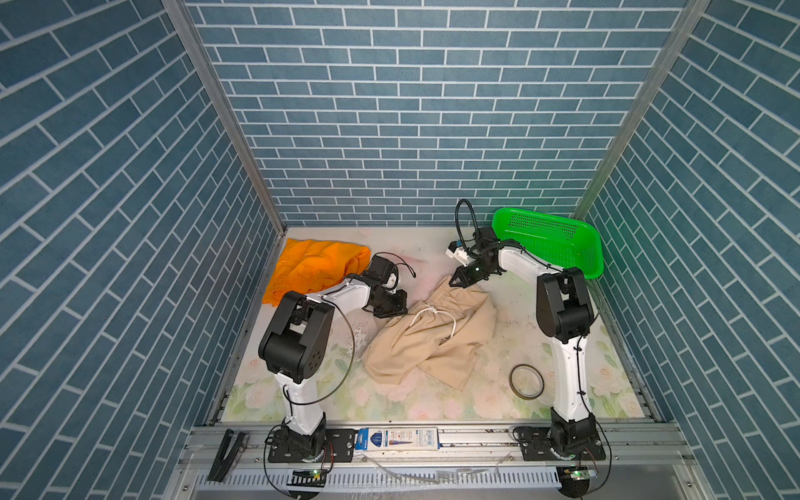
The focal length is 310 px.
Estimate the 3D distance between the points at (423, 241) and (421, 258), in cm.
9.6
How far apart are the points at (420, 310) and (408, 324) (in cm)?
5.8
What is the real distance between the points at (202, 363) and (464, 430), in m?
0.715
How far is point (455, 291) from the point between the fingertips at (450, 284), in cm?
3.2
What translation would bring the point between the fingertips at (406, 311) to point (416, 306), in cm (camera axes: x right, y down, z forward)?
3.2, -1.5, -0.1
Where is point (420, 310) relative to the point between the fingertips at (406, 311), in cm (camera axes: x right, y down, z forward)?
4.3, -0.8, -2.8
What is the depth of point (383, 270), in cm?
80.9
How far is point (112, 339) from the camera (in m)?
0.571
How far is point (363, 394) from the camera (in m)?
0.835
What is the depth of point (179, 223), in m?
0.738
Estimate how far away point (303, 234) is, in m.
1.246
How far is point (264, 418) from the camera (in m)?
0.800
